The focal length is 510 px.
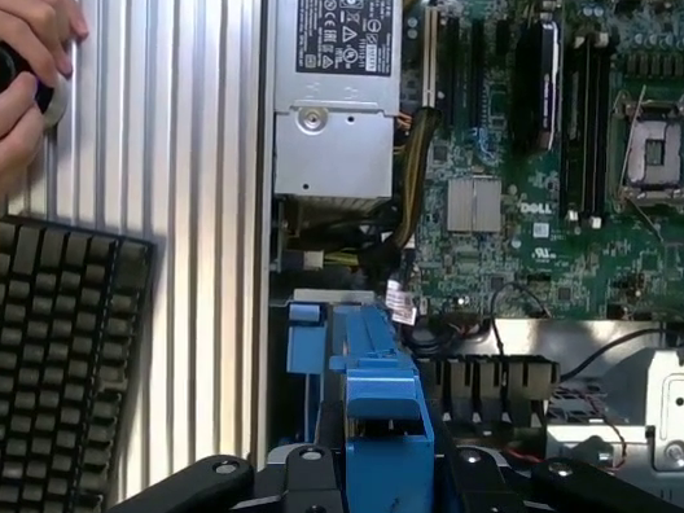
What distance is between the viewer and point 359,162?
274 millimetres

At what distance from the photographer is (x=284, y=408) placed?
316 mm

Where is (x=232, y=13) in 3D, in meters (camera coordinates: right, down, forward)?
(-0.094, -0.208, 0.435)

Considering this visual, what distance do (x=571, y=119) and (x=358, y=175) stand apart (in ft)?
0.78

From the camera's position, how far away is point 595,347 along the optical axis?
1.456 feet

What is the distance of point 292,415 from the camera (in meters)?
0.32

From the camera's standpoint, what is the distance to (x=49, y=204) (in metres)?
0.43

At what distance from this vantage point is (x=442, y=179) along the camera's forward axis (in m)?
0.42

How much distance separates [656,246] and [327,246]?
0.943 ft

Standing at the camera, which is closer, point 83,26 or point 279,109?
point 279,109

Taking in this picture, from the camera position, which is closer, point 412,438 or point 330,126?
point 412,438

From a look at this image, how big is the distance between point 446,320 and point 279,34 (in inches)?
10.27

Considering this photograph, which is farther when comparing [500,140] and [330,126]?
[500,140]

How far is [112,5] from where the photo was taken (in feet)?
1.41

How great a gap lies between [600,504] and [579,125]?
382 millimetres

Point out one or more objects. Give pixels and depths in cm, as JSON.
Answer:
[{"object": "keyboard", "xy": [44, 373], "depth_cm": 39.7}]

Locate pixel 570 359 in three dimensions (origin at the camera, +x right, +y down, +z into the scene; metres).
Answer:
(0.200, 0.090, 0.443)

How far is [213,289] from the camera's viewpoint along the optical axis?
441 millimetres
